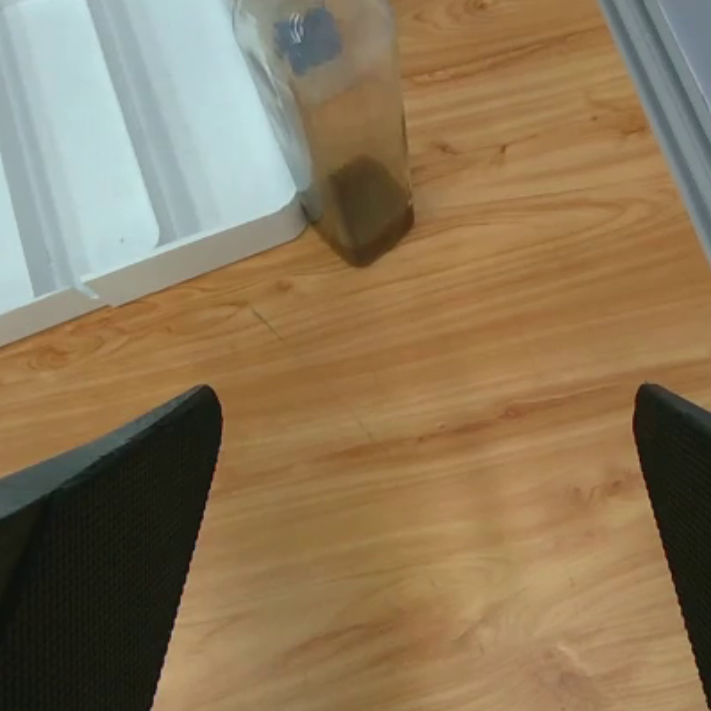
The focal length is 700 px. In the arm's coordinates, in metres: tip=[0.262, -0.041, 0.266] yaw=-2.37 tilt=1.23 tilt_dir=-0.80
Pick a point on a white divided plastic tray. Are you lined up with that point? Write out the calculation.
White divided plastic tray: pixel (75, 154)
Where the gripper would land if lowered vertically: (440, 504)
Gap right in the picture ≈ -0.243 m
Gap up in the picture ≈ 0.226 m
Picture right, in the arm's axes = (cos(yaw), sin(yaw)) = (cos(-2.37), sin(-2.37)) = (-0.717, -0.697)
Picture up, in the arm's axes = (-sin(yaw), cos(yaw)) = (0.697, -0.717)
Move = gap right · picture right + gap up · picture up = -0.243 · (-0.717, -0.697) + 0.226 · (0.697, -0.717) = (0.332, 0.007) m
Target = tip + move = (0.262, -0.041) + (0.332, 0.007) = (0.594, -0.034) m
Distance to move = √(0.332² + 0.007²) = 0.332 m
Lined up (within 0.02 m)? 0.332 ≥ 0.02, so no
